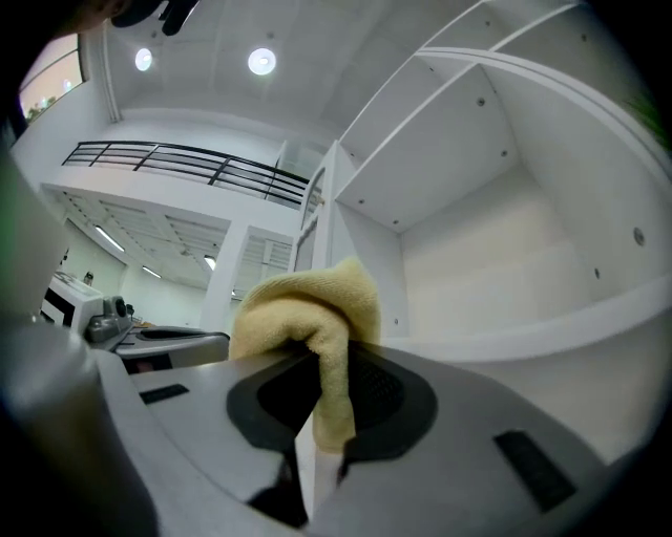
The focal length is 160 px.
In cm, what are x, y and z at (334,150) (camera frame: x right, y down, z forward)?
(-0.5, -39.1, 47.5)

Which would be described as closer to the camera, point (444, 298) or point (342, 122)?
point (444, 298)

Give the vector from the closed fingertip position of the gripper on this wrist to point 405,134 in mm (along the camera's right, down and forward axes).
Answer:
(126, -275, 107)

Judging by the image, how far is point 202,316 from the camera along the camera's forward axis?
1.181 meters

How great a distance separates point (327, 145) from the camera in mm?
2996

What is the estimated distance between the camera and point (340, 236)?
1.116ft

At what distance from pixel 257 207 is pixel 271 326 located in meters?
2.139

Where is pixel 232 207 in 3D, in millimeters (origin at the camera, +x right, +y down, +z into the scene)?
(-1266, -704, 1683)

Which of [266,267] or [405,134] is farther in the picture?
[266,267]

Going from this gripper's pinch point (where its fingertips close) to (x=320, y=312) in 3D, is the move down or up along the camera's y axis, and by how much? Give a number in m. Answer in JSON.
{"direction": "up", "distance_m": 0.025}

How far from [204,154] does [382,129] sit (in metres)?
3.148

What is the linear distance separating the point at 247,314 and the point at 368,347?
77 millimetres

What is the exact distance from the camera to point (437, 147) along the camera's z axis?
22.0cm

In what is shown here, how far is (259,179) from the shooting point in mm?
2241

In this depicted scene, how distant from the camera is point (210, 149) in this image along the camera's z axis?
2013mm

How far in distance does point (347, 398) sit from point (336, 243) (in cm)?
27.4

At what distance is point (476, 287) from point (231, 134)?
13.491 feet

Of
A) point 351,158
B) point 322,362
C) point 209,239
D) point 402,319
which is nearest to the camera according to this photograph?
point 322,362

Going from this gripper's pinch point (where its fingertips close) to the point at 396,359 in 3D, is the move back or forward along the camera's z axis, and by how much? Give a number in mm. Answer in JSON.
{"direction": "back", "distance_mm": 34}

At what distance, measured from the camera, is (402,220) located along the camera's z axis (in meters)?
0.419

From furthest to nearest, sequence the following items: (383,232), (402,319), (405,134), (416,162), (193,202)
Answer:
1. (193,202)
2. (383,232)
3. (402,319)
4. (416,162)
5. (405,134)

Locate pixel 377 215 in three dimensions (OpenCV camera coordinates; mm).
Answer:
(112, -133, 411)

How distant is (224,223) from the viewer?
1.696m

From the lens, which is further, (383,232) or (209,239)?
(209,239)

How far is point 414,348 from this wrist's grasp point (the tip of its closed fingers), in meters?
0.079

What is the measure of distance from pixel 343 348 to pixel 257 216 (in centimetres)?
207.2

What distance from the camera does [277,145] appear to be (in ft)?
9.075
